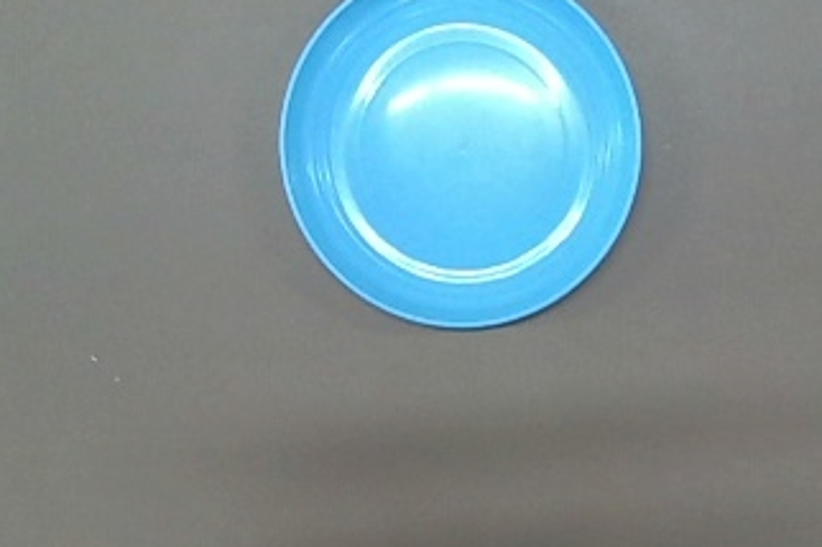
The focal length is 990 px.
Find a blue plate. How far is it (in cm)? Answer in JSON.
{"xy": [460, 116], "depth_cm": 55.6}
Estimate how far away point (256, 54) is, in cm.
55.7
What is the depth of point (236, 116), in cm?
56.3
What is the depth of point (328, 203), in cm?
55.6
